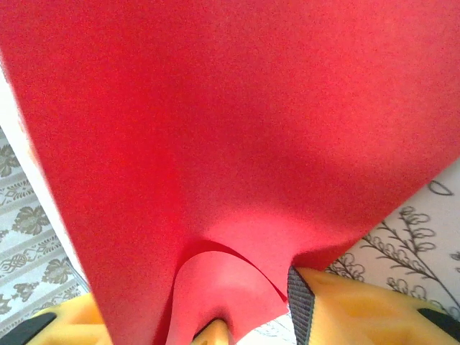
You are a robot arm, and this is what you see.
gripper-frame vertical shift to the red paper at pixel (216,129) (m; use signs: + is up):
0.05
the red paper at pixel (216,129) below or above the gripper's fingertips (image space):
above
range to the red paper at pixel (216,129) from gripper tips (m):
0.05
